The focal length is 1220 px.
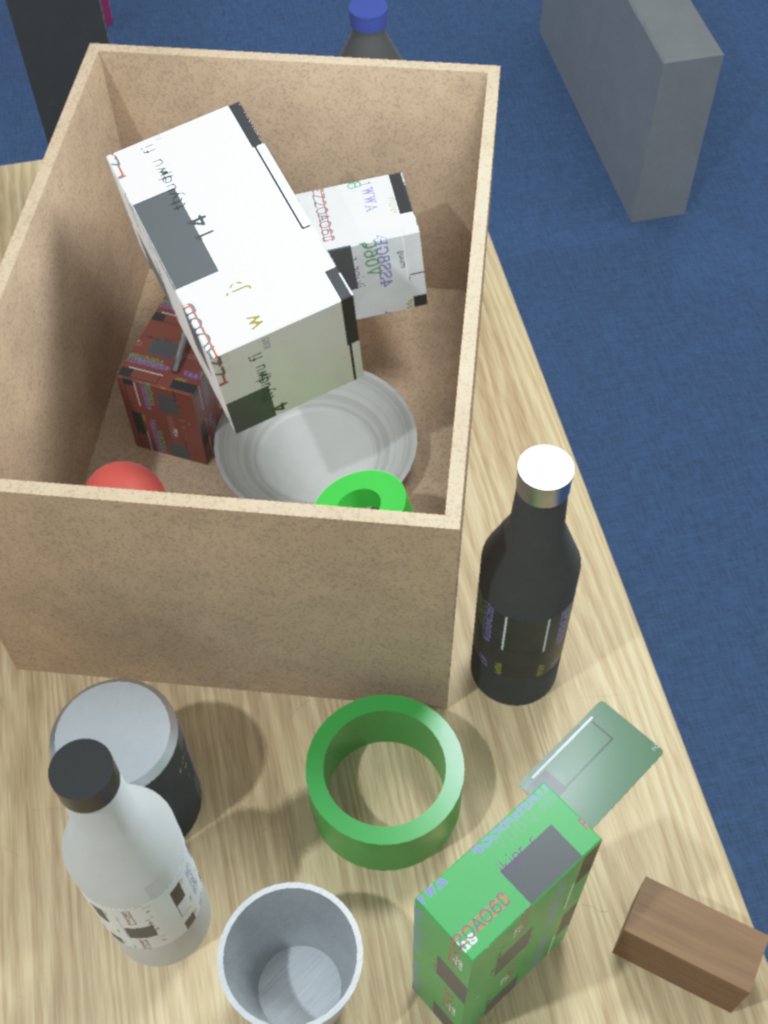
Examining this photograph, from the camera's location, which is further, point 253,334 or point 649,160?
point 649,160

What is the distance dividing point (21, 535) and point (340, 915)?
0.921 ft

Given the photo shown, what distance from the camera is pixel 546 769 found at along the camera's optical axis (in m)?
0.799

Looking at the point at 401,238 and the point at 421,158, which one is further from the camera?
the point at 421,158

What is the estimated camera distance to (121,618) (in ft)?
2.521

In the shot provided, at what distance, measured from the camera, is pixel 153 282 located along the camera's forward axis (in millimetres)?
1055

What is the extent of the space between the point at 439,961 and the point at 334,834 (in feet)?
0.461

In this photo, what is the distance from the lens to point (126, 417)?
97.0cm

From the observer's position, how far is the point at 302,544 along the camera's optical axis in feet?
2.210

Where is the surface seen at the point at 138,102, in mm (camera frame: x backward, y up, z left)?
(-920, 309, 186)

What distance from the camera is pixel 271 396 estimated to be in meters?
0.768

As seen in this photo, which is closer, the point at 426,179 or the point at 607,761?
the point at 607,761

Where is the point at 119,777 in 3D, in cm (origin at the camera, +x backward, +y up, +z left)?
(-57.2, -12.5, 12.4)

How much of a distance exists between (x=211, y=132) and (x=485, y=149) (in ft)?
0.603

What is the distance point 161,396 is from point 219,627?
20.7cm

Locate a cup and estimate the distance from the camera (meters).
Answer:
(290, 956), 0.731 meters

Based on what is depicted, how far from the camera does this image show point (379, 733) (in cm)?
80.1

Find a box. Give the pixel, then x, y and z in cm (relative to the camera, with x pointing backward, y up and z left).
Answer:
(500,907), at (-57.6, -18.7, -5.5)

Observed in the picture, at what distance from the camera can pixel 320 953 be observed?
732 mm
